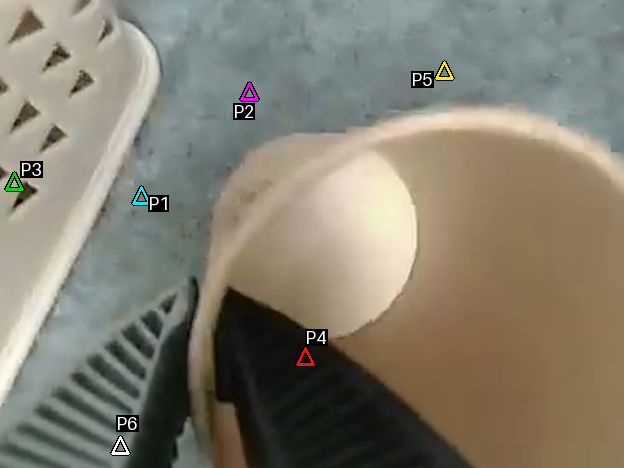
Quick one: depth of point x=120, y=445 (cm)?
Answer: 9.1 centimeters
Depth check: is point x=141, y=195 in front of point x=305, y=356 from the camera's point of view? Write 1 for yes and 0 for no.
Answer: 0
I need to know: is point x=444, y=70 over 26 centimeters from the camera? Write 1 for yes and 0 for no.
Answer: 0
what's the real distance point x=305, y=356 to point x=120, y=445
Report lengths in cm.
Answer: 3.0 centimeters
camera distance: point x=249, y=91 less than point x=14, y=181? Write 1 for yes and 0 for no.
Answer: 0
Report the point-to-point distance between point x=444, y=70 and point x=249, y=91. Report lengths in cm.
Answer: 5.4 centimeters
